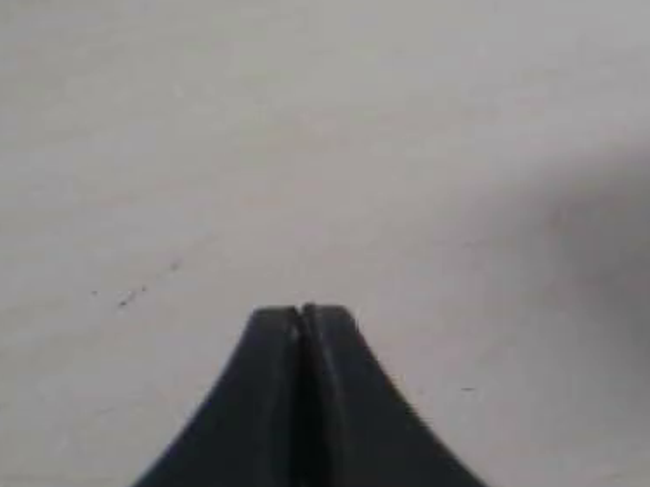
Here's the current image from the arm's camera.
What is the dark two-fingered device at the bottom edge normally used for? It is used for grasping and holding objects.
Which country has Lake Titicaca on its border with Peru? Bolivia
I want to know how far the pale wood-grain table at (175, 163) is from the camera. Measure in cm. Leave out the unit. 43.6
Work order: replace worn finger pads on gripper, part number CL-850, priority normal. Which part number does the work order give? The work order gives part number CL-850.
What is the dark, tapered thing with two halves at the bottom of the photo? A robot gripper
How much further away from here is point (63, 54) than point (148, 385)? Measure in cm. Leave out the unit. 20.1
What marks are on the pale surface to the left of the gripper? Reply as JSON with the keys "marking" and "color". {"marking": "small specks", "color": "dark"}
